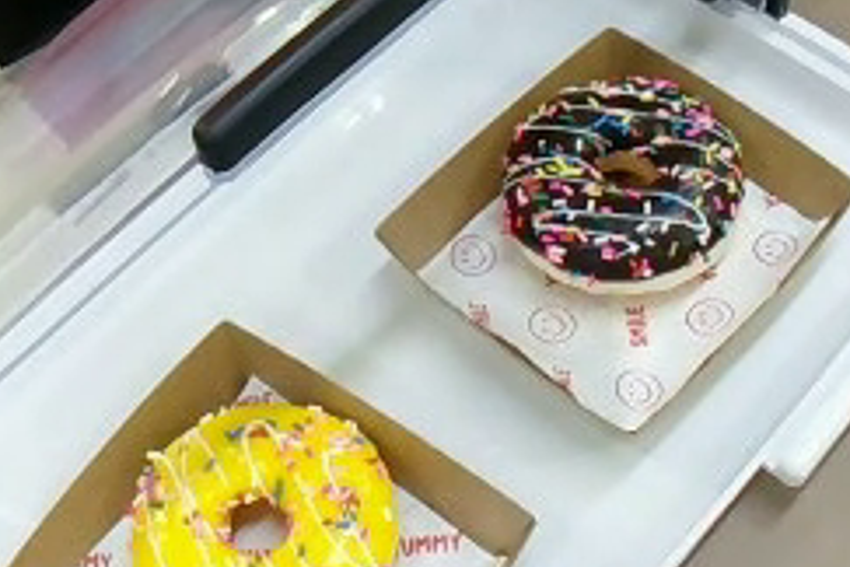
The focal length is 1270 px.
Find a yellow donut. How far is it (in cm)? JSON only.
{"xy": [264, 456], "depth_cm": 43.2}
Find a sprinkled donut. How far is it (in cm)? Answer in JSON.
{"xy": [620, 190], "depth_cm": 47.1}
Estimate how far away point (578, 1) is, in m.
0.568
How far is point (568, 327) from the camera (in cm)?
47.6
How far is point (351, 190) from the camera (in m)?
0.526
